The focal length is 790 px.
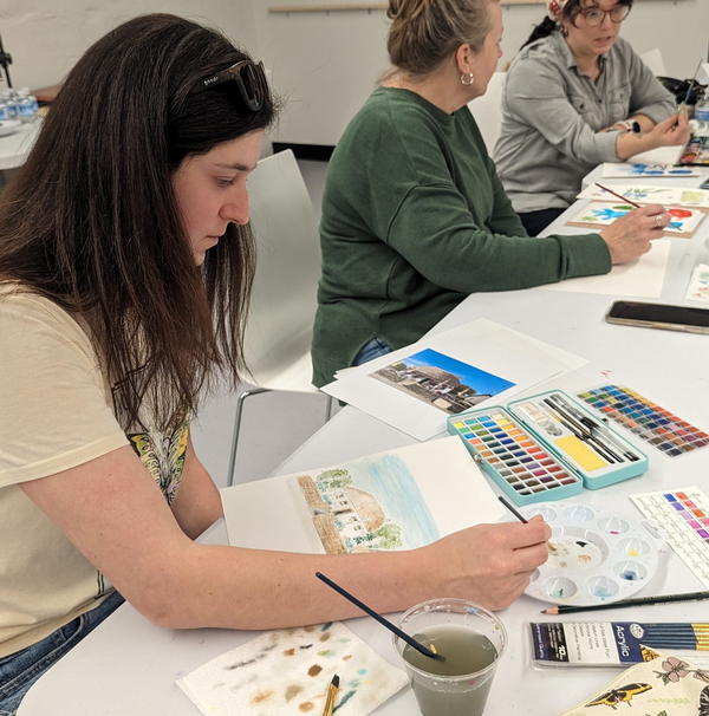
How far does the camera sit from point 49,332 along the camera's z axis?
30.6 inches

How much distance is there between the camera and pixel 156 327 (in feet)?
2.84

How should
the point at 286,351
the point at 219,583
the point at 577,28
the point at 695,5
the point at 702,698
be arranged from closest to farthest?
1. the point at 702,698
2. the point at 219,583
3. the point at 286,351
4. the point at 577,28
5. the point at 695,5

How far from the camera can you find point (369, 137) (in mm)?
1601

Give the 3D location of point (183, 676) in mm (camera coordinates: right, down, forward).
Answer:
(-159, 296, 737)

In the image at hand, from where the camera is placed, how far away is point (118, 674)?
2.45 ft

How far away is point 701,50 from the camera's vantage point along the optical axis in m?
4.11

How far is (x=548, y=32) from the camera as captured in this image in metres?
2.57

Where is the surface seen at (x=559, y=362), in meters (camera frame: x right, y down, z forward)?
(0.33, 0.01, 1.28)

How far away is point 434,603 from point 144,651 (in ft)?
0.96

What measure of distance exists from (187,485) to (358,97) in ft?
14.9

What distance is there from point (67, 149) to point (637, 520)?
28.9 inches

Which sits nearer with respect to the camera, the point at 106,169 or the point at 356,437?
the point at 106,169

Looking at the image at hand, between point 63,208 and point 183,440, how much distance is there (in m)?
0.39

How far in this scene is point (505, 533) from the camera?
81 cm

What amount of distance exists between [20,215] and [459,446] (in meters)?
0.61

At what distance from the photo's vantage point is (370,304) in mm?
1751

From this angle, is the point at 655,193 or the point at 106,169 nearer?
the point at 106,169

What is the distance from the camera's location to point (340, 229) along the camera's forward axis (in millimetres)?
1735

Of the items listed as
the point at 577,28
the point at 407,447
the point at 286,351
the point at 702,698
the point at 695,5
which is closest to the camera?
the point at 702,698

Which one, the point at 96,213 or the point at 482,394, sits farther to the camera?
the point at 482,394

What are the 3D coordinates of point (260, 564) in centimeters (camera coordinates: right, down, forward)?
(-9, 21, 79)

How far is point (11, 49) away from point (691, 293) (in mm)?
3891
